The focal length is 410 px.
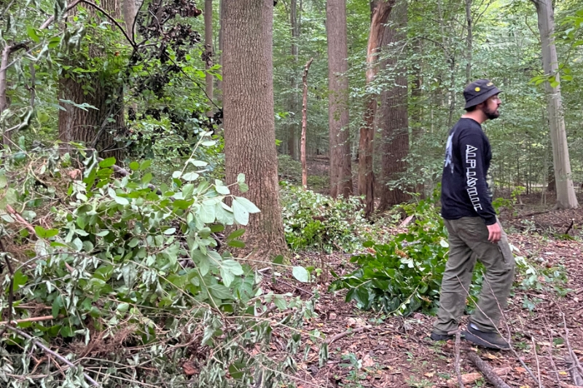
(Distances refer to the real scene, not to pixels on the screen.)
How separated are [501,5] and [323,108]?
919cm

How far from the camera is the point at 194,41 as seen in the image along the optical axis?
15.0ft

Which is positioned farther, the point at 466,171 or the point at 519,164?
the point at 519,164

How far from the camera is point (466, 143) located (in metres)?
3.13

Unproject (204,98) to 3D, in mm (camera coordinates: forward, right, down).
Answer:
(5602, -1190, -1304)

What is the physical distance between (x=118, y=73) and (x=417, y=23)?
651 cm

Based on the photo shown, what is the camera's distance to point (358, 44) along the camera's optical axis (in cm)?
1788

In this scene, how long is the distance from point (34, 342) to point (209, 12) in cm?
1483

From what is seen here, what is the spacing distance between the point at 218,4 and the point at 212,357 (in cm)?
2381

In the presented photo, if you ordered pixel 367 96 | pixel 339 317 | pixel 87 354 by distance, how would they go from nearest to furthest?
pixel 87 354, pixel 339 317, pixel 367 96

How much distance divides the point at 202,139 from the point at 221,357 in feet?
3.53

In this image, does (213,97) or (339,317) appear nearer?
(339,317)

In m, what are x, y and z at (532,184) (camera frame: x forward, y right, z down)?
(19.64, 11.54, -0.45)

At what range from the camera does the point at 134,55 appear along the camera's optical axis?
4371mm

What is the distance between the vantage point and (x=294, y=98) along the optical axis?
73.5ft

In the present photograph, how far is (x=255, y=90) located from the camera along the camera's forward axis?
4.56 metres

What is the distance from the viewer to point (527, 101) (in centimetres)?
1016

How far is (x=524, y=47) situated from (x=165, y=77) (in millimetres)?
15554

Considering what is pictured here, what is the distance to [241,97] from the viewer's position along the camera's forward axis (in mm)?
4523

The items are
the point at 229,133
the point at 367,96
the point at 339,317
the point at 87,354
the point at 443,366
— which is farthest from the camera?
the point at 367,96

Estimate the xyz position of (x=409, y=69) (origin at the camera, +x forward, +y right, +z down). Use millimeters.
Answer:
(9000, 2600, -2736)

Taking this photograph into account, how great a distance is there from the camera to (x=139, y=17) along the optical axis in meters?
4.59

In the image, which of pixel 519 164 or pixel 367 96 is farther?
pixel 519 164
